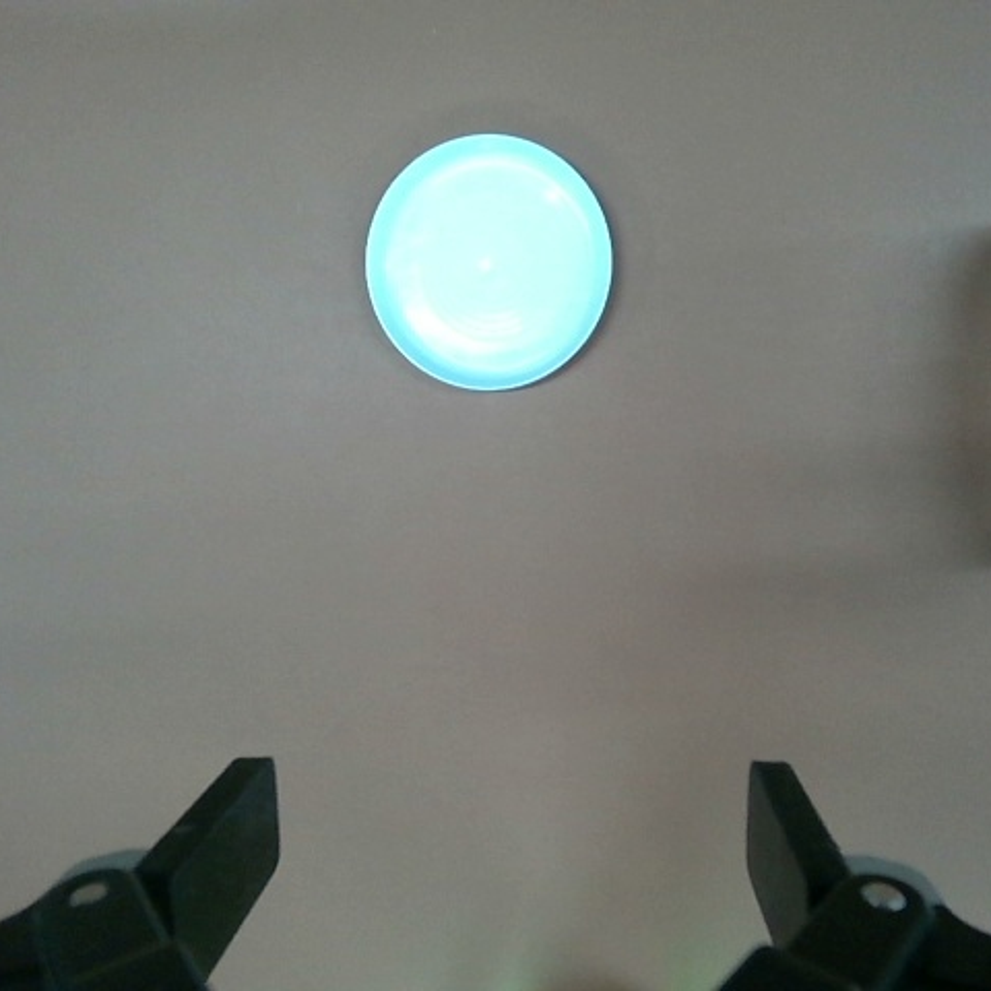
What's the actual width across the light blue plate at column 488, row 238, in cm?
Approximately 18.3 centimetres
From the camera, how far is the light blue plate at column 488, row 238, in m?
Approximately 0.602 metres
